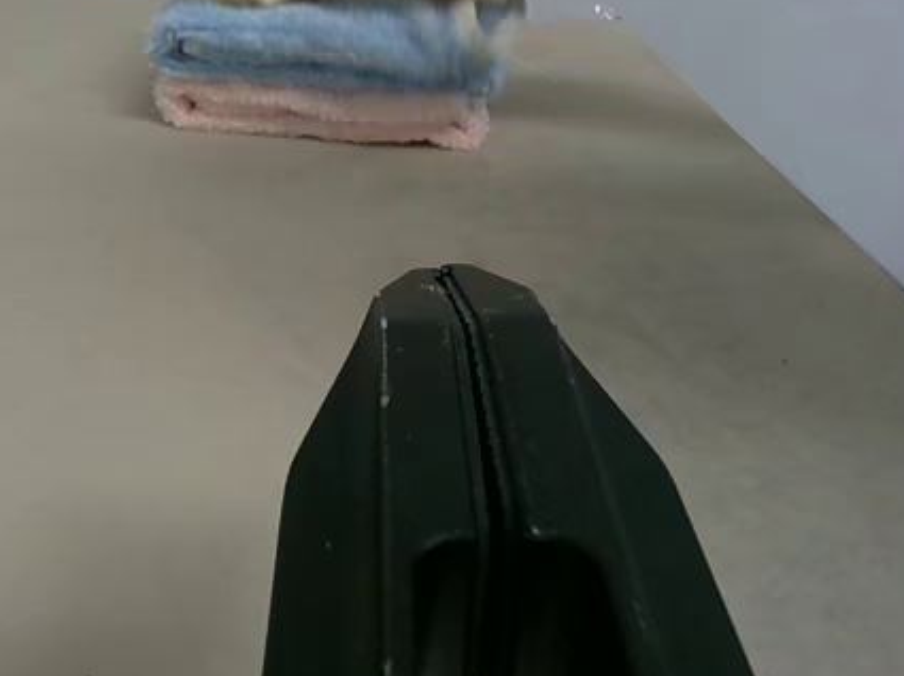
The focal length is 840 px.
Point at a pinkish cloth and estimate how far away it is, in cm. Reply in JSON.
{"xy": [375, 117], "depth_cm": 36.3}
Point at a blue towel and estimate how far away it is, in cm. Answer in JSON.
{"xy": [403, 41], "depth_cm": 33.0}
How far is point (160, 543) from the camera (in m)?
0.17
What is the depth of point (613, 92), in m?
0.46
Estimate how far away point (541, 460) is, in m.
0.06
